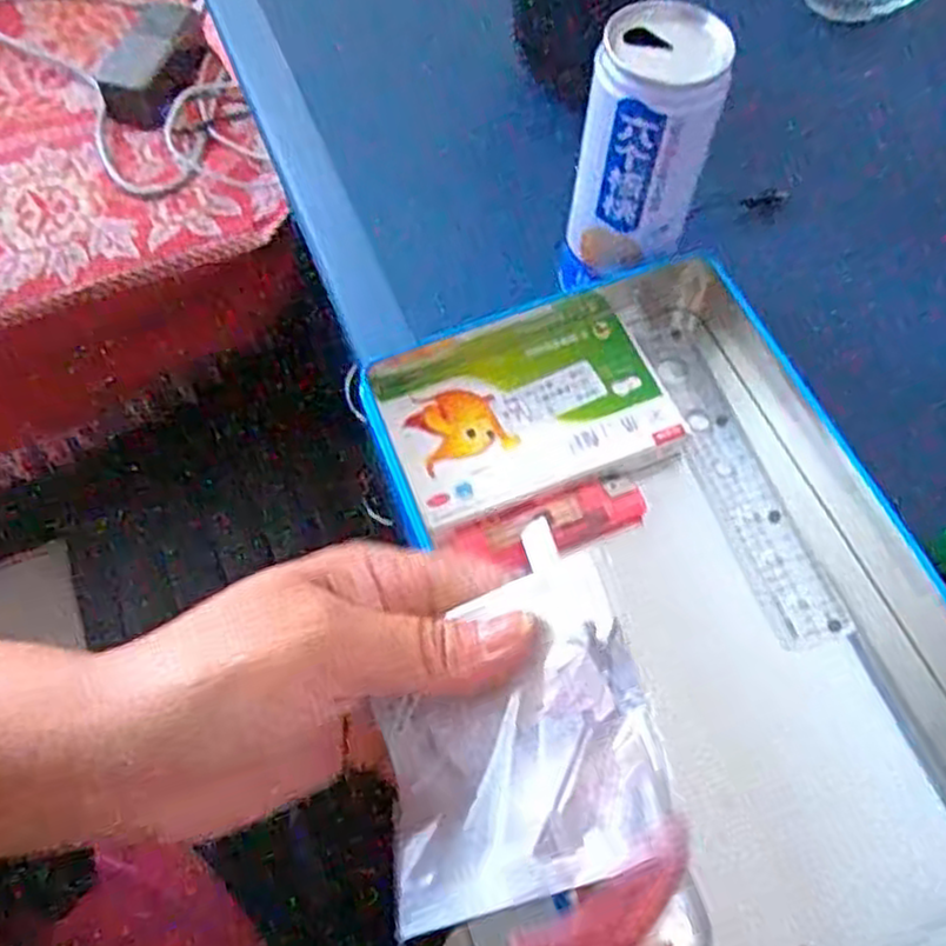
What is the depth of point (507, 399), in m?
0.362
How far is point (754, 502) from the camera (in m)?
0.374
